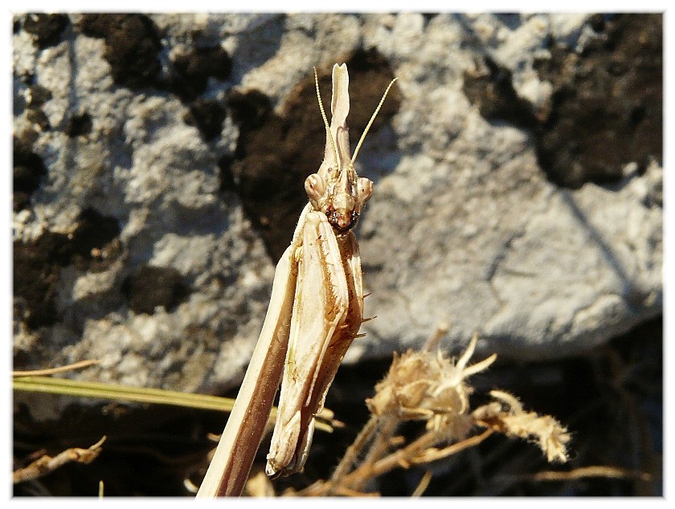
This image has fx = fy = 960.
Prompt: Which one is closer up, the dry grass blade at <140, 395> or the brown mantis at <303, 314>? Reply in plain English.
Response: That's the brown mantis.

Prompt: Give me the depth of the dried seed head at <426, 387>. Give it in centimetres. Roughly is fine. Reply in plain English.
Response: It's about 10 cm away.

